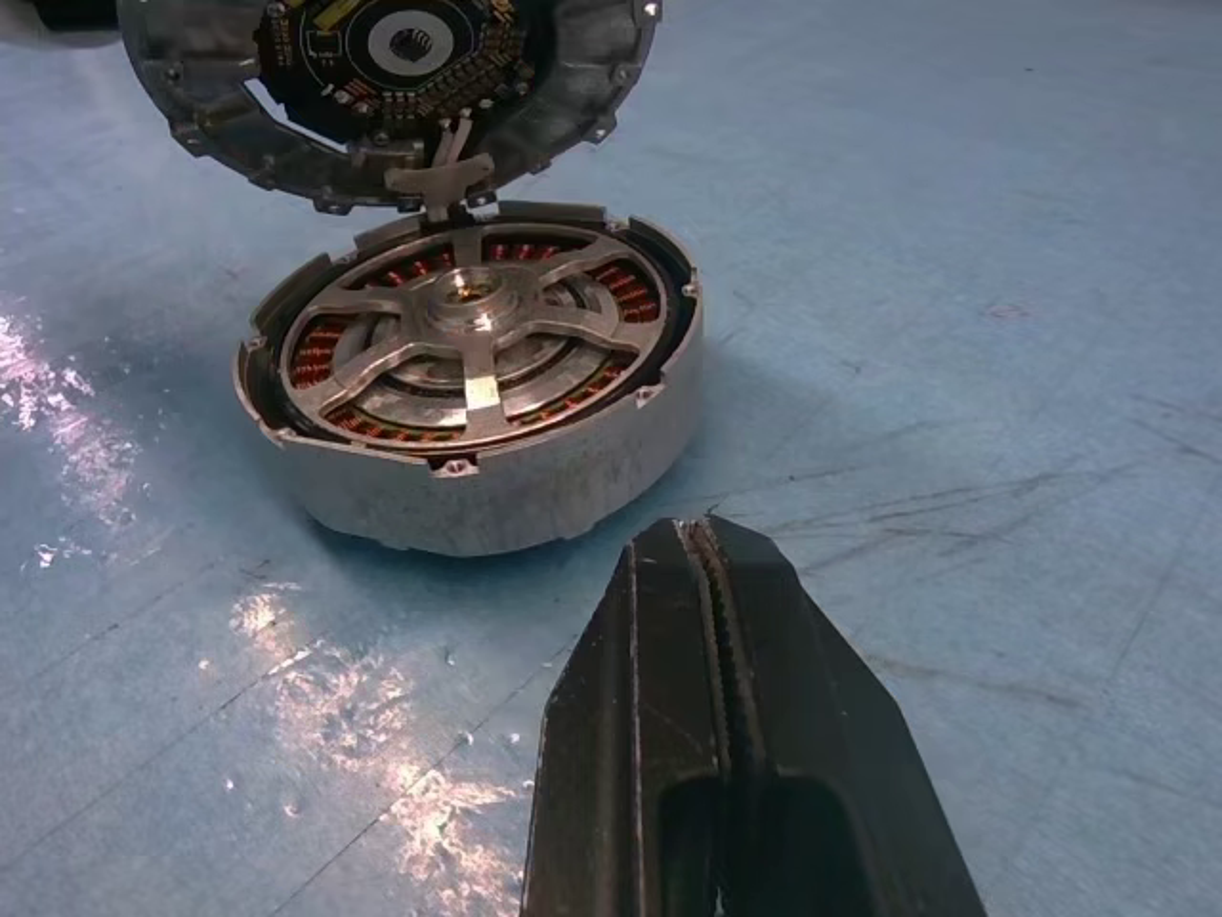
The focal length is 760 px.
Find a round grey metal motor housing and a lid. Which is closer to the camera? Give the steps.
Round grey metal motor housing: pixel (472, 386), depth ~ 14.4 cm
Lid: pixel (346, 104), depth ~ 16.4 cm
Compare the depths: 14.4 < 16.4
Closer to the camera: round grey metal motor housing
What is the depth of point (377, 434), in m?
0.14
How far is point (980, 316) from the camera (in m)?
0.20
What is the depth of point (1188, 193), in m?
0.24
